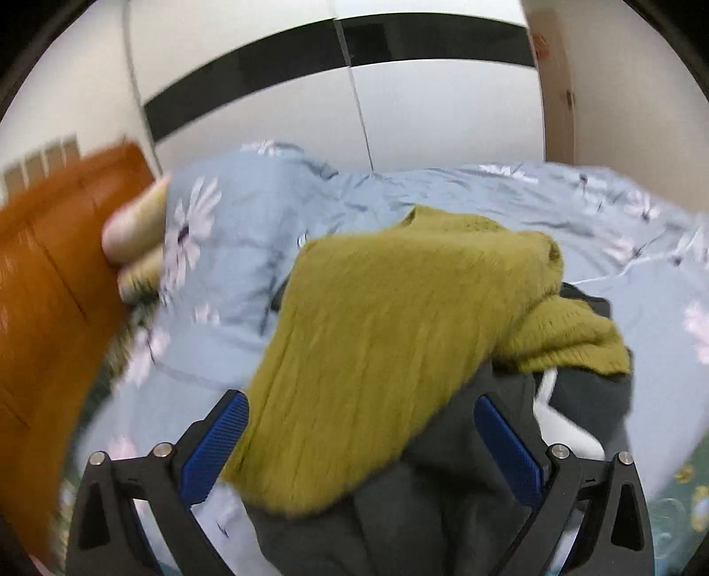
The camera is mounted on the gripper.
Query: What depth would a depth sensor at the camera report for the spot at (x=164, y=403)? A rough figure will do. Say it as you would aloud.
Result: Eleven inches.
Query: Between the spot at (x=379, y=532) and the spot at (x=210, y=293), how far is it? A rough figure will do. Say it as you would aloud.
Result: Seventeen inches.
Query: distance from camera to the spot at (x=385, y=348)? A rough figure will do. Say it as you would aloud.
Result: Five inches.
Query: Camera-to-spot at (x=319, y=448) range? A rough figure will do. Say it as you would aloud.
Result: Five inches.
